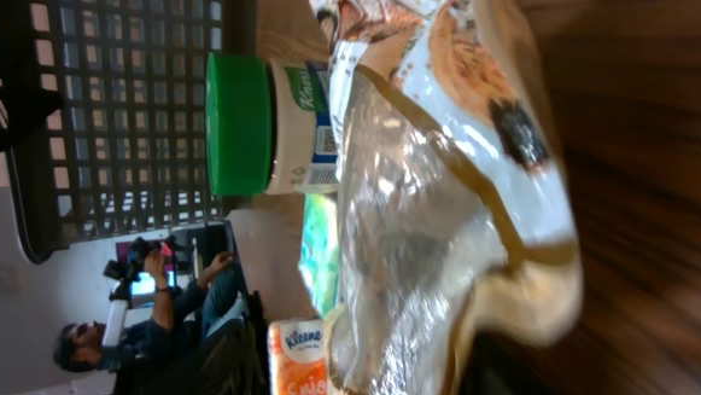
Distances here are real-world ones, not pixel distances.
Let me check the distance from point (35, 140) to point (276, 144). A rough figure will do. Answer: Somewhere around 44 cm.
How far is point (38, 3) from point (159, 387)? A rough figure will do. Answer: ~52 cm
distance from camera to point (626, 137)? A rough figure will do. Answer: 9 cm from the camera.
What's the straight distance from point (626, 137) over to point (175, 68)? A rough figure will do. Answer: Approximately 52 cm.
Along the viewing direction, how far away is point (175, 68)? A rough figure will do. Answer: Estimated at 50 cm.
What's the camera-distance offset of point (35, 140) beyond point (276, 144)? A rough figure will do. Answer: That's about 28 cm.
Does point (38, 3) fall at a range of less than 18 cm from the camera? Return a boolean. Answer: false
